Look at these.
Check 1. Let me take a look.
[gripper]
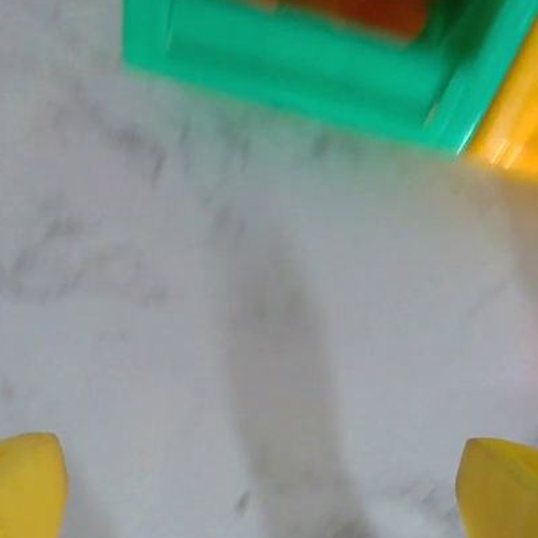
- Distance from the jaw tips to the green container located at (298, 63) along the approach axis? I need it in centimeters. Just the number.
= 11.7
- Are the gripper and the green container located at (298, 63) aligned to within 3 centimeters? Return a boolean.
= False
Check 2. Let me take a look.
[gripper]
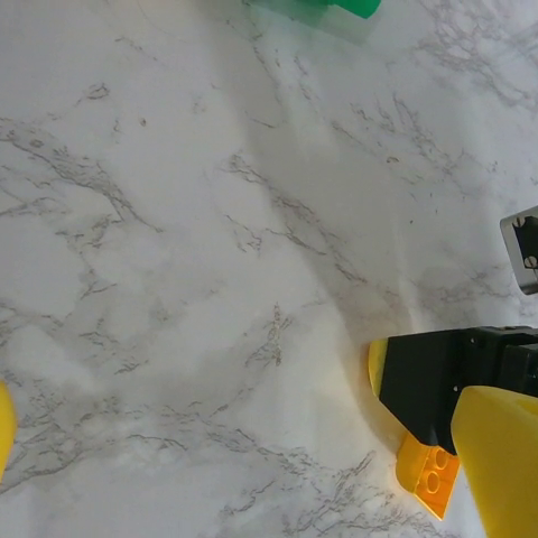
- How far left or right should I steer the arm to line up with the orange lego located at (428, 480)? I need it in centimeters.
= 12.1 right
